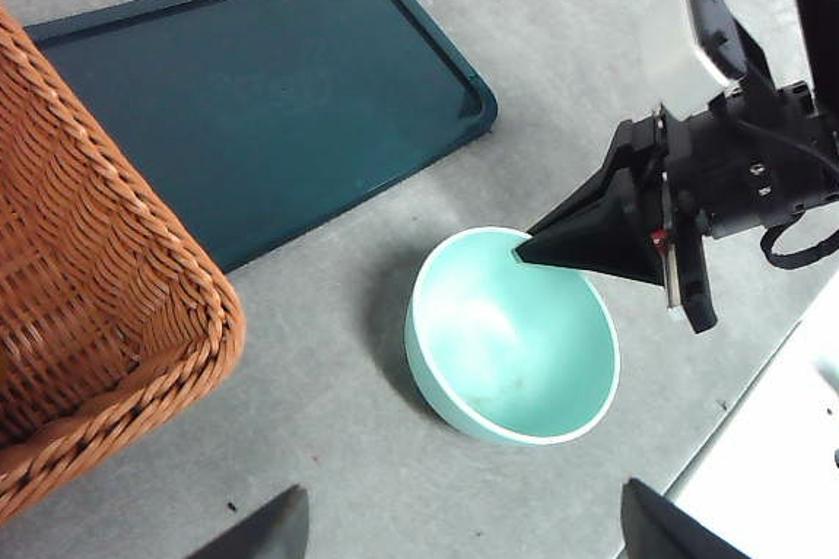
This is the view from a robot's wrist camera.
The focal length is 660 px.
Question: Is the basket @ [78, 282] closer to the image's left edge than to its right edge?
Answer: Yes

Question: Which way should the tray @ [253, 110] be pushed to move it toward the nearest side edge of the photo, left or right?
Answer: Left

